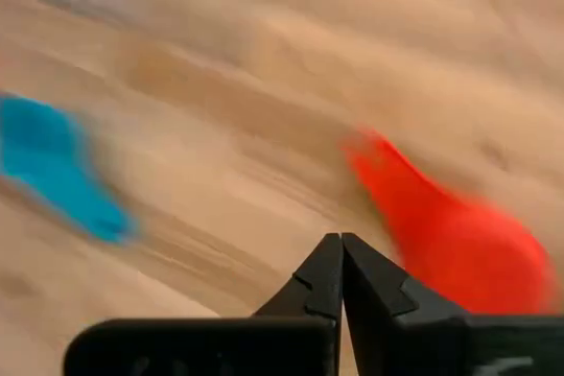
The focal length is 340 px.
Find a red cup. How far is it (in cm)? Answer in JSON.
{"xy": [451, 245], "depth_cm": 21.5}
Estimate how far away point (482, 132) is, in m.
0.21
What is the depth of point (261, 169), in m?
0.23
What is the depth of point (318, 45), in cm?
22.2
